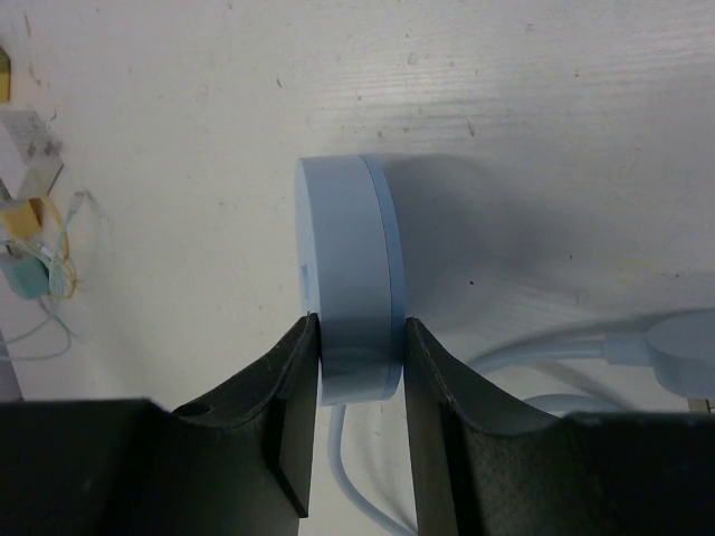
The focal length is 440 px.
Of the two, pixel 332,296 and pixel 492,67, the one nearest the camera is pixel 332,296.
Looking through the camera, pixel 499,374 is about 21 centimetres away.
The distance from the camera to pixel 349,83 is 20 centimetres.
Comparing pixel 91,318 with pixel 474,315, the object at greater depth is pixel 91,318.
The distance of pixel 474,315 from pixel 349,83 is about 12 centimetres.
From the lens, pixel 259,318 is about 29 centimetres away.
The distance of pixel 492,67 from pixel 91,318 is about 44 centimetres.
